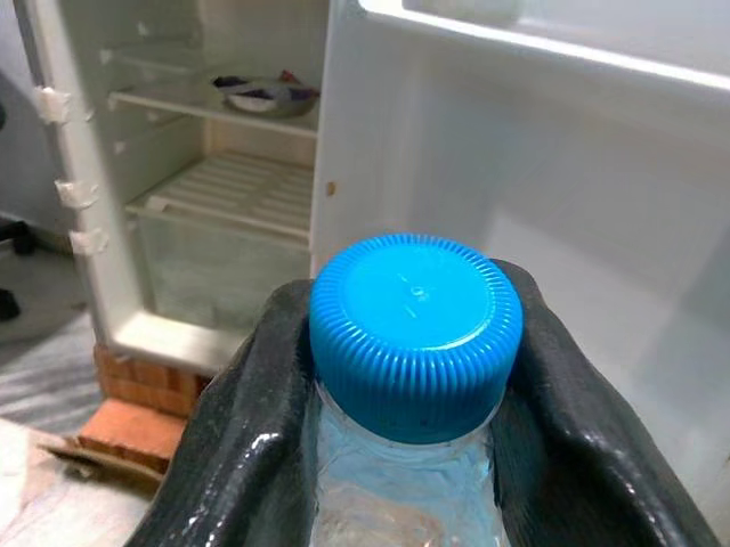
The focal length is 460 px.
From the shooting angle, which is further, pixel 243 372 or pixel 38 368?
pixel 38 368

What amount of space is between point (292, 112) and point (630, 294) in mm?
508

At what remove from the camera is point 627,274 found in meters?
0.302

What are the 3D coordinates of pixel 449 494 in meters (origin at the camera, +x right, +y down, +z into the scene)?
(0.015, 0.038, 0.078)

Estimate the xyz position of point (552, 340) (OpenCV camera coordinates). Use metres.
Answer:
(0.027, 0.010, 0.066)

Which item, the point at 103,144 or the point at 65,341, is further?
the point at 65,341

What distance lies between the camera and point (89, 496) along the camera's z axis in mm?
838

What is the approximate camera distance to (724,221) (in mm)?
255

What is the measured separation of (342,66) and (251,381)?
33.4cm

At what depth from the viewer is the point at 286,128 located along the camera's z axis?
0.633 m

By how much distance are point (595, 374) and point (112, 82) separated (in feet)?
2.503

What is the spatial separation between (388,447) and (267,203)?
29.21 inches

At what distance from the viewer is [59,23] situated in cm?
56.1

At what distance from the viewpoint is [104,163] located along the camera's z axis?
683mm

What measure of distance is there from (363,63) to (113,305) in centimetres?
65.6

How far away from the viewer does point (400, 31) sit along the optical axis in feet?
1.056

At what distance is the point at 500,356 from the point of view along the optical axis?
0.204 ft

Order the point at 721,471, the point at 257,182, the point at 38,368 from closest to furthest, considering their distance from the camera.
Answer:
the point at 721,471 < the point at 257,182 < the point at 38,368

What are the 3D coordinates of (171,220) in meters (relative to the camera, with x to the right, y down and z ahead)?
(-0.309, -0.078, 0.750)

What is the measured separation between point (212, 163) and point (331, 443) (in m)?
0.892

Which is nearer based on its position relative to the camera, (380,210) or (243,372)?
(243,372)

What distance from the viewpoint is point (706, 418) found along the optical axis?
28.2cm

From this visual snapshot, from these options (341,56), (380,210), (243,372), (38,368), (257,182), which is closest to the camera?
(243,372)
